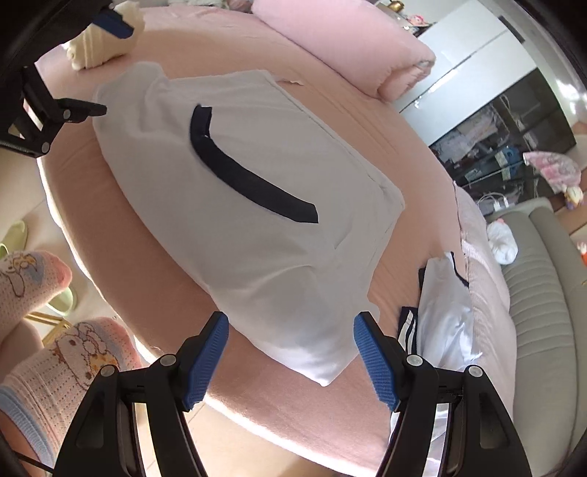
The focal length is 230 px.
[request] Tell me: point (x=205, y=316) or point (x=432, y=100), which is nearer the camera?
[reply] Of point (x=205, y=316) and point (x=432, y=100), the one in front from the camera's view is point (x=205, y=316).
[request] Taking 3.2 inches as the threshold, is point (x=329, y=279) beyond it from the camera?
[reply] Yep.
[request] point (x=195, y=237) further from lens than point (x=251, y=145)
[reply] Nope.
